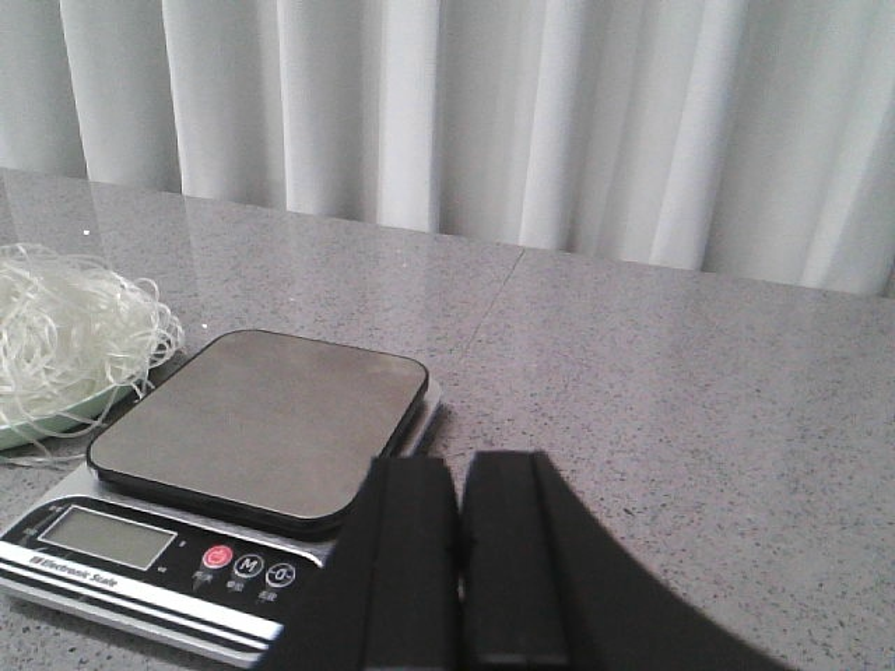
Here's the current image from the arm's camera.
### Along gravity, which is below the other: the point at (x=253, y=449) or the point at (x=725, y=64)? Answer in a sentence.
Of the point at (x=253, y=449) and the point at (x=725, y=64), the point at (x=253, y=449) is lower.

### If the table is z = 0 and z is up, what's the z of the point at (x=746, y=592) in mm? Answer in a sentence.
Measured up from the table, the point at (x=746, y=592) is at 0 mm.

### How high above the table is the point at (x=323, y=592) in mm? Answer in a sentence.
Relative to the table, the height of the point at (x=323, y=592) is 185 mm.

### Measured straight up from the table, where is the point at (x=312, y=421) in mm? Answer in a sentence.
Measured up from the table, the point at (x=312, y=421) is at 36 mm.

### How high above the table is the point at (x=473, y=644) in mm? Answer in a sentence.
Relative to the table, the height of the point at (x=473, y=644) is 184 mm.

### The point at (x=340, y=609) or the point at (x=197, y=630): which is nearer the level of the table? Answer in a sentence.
The one that's lower is the point at (x=197, y=630).

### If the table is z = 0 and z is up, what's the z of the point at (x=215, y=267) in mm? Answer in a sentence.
Relative to the table, the height of the point at (x=215, y=267) is 0 mm.

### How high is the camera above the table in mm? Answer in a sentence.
The camera is 247 mm above the table.

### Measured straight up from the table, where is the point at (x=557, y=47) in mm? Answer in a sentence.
The point at (x=557, y=47) is 188 mm above the table.

